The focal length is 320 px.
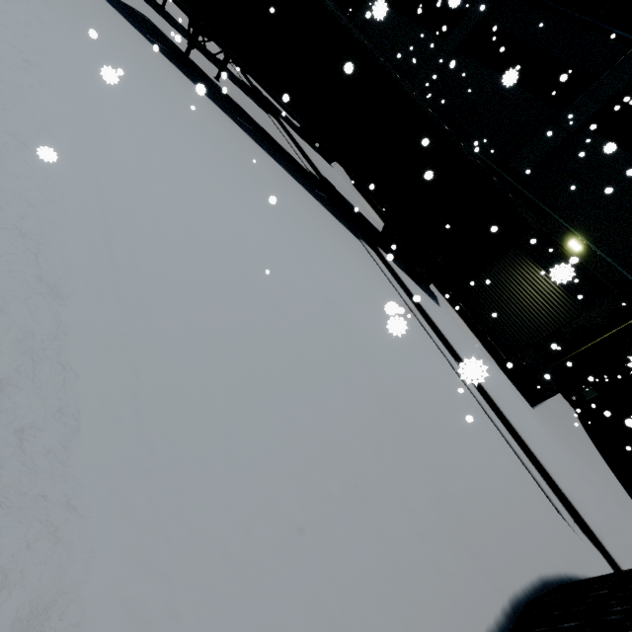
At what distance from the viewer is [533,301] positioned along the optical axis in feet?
44.6

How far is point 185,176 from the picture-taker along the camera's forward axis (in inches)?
224

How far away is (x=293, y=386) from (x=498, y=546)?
3.92 metres

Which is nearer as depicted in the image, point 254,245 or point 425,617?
point 425,617

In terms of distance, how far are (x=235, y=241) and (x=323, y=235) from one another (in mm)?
3904

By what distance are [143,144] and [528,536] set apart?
944cm

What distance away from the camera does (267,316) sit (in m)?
4.54

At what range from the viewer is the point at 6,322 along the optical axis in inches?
89.5

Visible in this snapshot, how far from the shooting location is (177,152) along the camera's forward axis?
6.12m

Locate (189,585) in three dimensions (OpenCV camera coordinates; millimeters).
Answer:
(-827, 1755, 2061)

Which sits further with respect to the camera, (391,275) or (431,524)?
(391,275)

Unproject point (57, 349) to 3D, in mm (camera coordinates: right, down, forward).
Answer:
(-1982, 254, 2426)

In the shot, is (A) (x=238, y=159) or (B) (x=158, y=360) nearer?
(B) (x=158, y=360)

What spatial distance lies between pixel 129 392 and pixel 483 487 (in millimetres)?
5774

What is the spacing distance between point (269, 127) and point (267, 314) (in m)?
12.2

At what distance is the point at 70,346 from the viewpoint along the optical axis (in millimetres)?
2531

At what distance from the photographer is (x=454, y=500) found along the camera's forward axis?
183 inches

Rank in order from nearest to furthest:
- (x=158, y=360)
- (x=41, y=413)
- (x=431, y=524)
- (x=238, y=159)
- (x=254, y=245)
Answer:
(x=41, y=413) < (x=158, y=360) < (x=431, y=524) < (x=254, y=245) < (x=238, y=159)

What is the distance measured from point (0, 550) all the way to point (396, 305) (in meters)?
3.09

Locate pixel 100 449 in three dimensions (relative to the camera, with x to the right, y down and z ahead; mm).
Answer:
(-1518, 941, 2223)

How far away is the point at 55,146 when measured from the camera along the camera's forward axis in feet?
12.9

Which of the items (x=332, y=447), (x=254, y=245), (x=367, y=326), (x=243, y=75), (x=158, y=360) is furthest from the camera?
(x=243, y=75)

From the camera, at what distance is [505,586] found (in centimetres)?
414
